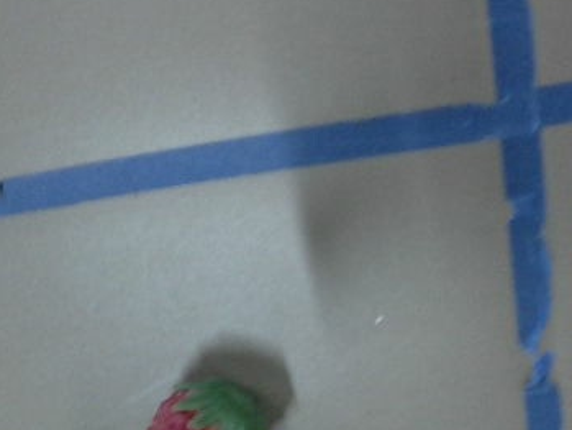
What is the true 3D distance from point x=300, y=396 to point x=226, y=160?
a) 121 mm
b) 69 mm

b)

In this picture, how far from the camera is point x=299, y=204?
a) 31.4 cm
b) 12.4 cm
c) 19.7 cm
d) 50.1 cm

c)

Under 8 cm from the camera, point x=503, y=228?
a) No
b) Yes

a)

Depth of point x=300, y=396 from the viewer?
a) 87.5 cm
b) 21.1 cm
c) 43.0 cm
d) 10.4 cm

b)

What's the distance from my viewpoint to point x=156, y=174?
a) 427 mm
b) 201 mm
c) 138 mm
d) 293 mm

b)

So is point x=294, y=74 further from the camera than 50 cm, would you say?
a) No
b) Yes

a)

